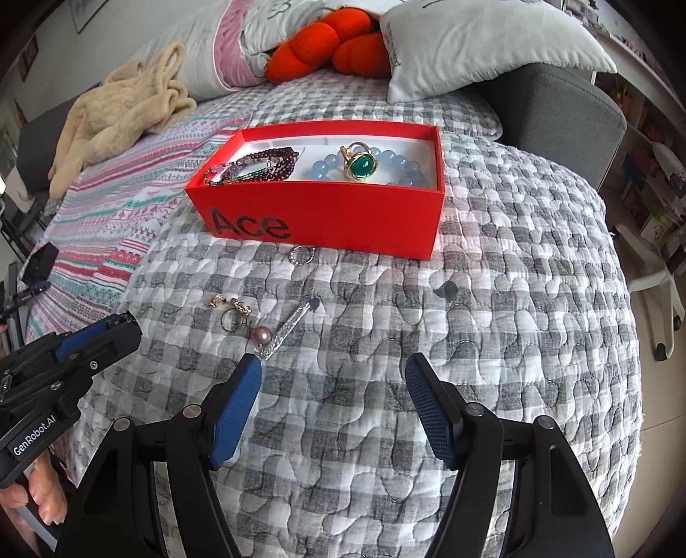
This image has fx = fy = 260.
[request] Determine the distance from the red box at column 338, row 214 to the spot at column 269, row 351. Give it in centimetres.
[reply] 9.2 centimetres
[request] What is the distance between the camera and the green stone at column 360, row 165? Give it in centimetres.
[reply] 15.6 centimetres
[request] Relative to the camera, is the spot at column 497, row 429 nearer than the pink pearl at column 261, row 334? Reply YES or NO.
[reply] YES
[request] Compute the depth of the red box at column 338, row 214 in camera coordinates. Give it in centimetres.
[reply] 15.4 centimetres
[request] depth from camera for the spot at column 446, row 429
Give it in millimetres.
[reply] 69 millimetres
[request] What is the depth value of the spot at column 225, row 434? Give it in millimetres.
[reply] 70 millimetres
